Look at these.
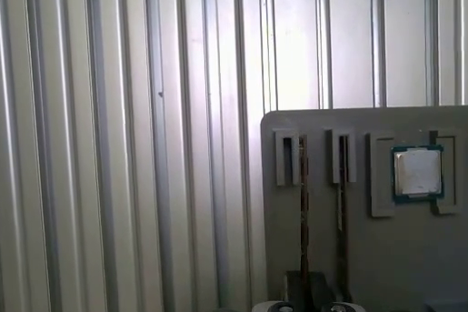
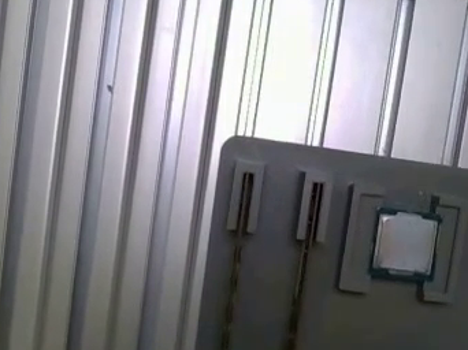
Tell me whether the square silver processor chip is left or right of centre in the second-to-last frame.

right

